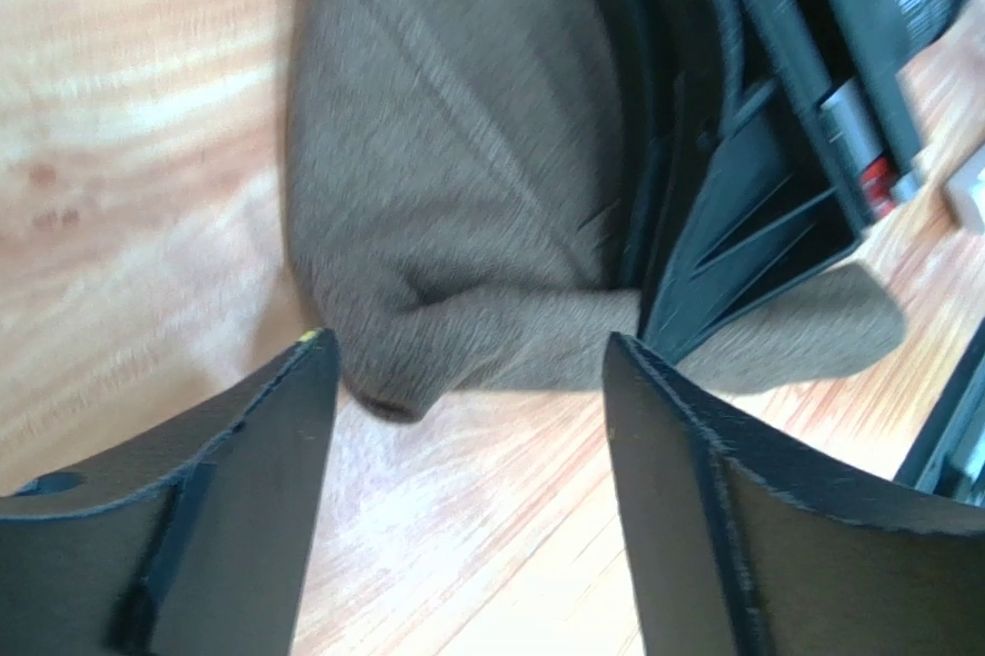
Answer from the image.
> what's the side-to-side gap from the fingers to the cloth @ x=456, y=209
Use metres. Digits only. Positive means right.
-0.006
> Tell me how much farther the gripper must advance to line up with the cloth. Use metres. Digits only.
0.079
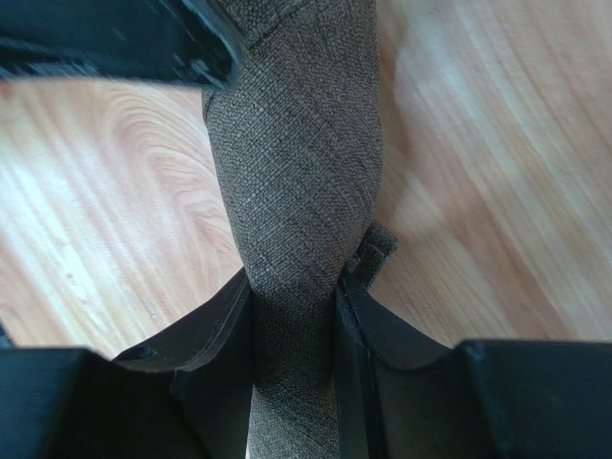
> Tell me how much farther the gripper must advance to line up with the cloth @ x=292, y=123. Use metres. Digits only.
0.008
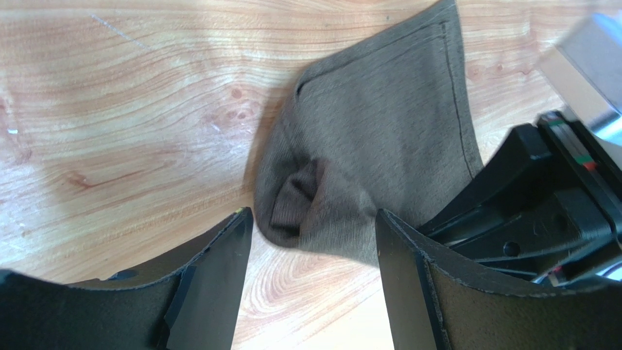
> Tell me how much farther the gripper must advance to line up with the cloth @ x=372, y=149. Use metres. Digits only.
0.076
